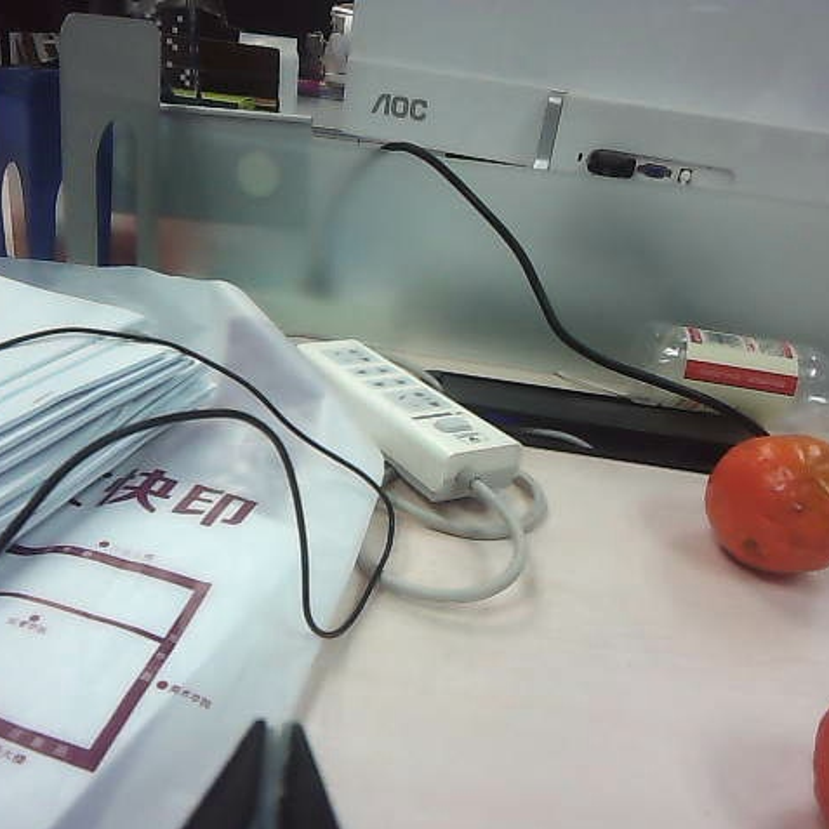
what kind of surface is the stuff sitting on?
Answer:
A pale, light-coloured desktop with a frosted divider along the back.
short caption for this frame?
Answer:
Cluttered office desk with cables and fruit
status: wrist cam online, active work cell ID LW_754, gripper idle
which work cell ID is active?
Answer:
LW_754
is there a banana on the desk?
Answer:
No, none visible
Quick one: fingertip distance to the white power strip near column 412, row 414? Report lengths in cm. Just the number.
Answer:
38.8
